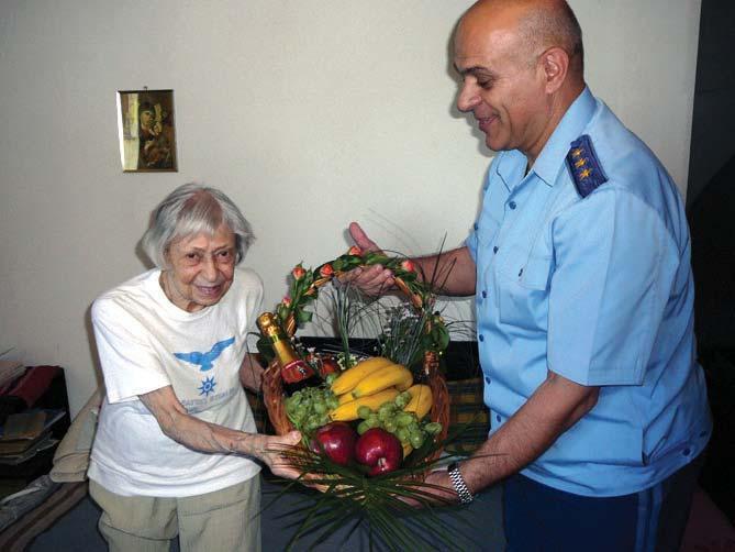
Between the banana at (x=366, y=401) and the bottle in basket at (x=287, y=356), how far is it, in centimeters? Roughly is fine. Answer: 23 cm
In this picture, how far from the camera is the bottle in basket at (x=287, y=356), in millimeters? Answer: 2067 mm
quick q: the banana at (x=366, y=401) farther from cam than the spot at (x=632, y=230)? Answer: Yes
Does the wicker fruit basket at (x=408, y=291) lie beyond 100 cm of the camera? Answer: Yes
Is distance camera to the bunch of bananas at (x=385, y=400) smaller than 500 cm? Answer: Yes
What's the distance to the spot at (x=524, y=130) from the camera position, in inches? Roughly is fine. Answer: 74 in
